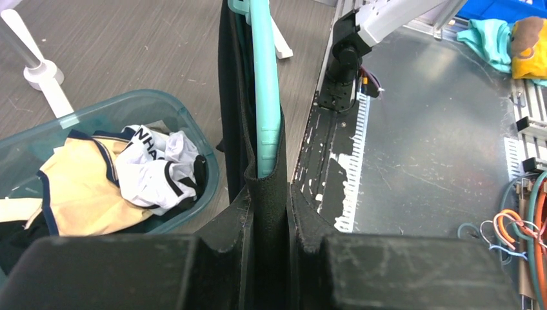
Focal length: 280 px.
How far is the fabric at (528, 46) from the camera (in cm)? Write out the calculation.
Actual size ≈ 15.0 cm
Opposite edges: (528, 17), (528, 78)
Size in the image = 78 - 17 = 61 px
Depth = focal length * actual size / size in the image = 280 * 15.0 / 61 = 68.9 cm
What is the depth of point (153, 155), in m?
0.450
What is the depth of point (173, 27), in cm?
66.2
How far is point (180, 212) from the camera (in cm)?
42.3
